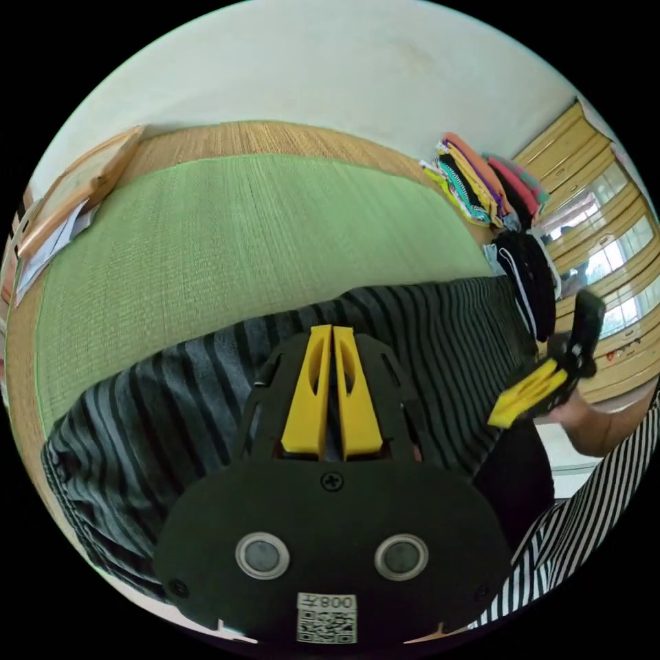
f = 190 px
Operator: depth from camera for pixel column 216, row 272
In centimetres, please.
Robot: Pixel column 216, row 272 sits 20.3 centimetres from the camera.
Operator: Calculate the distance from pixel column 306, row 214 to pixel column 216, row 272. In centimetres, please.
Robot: In the real scene, pixel column 306, row 214 and pixel column 216, row 272 are separated by 17.5 centimetres, point to point.
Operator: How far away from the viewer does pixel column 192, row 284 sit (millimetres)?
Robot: The range from the camera to pixel column 192, row 284 is 188 millimetres.
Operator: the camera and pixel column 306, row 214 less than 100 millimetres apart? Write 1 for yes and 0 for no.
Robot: 0
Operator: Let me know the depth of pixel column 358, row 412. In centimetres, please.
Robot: In camera coordinates, pixel column 358, row 412 has a depth of 7.3 centimetres.
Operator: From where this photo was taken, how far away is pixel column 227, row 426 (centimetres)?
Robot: From the lens, pixel column 227, row 426 is about 14.5 centimetres away.
